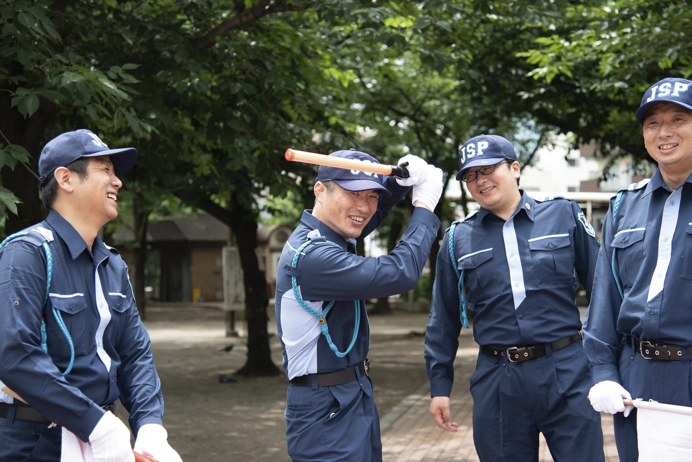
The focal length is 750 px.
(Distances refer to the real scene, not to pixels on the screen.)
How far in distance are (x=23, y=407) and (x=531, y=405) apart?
2.23 m

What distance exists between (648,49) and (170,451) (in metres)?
7.73

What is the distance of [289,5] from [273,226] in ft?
94.4

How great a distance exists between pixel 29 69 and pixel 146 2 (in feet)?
9.76

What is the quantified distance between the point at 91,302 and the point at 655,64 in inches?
386

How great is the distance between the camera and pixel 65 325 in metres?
2.55

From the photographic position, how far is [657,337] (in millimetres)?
2814

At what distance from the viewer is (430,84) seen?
19.0 metres

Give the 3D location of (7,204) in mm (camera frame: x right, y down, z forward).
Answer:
(-1990, -155, 4454)

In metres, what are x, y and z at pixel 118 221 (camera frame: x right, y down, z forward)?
(-7.24, -0.30, 24.15)

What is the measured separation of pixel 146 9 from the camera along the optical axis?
26.5ft

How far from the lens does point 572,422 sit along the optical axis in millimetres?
3512

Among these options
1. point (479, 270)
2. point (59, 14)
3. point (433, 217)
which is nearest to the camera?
point (433, 217)

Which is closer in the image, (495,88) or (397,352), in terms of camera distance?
(495,88)

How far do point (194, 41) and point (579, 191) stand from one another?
43086mm

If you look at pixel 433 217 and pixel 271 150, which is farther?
pixel 271 150

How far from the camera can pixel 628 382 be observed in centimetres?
295

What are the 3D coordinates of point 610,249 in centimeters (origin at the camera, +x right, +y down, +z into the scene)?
(110, 8, 315)

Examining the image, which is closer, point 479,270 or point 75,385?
point 75,385

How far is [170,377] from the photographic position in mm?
12425

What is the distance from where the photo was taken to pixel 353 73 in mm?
9099

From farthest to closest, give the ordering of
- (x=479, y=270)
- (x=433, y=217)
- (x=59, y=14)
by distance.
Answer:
1. (x=59, y=14)
2. (x=479, y=270)
3. (x=433, y=217)

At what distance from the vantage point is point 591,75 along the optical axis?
11.9 meters
